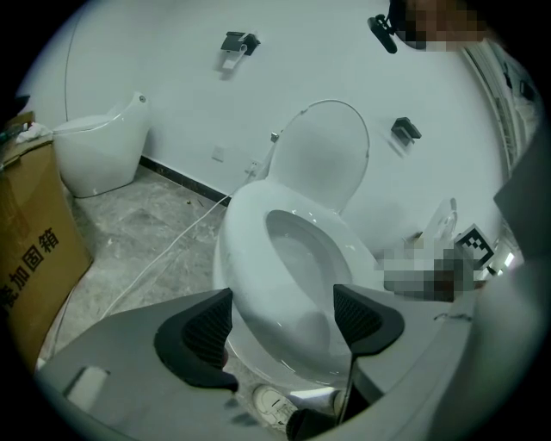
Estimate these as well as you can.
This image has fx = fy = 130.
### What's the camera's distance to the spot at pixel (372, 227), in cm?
That's 88.3 cm.

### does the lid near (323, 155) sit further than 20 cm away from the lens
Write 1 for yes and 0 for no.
1

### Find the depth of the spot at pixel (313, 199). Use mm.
It's about 460 mm away.

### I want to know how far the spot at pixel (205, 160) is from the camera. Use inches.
It's about 29.7 in away.

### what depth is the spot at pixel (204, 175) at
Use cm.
It's about 80.6 cm away.

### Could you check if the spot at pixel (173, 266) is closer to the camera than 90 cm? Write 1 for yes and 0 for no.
1

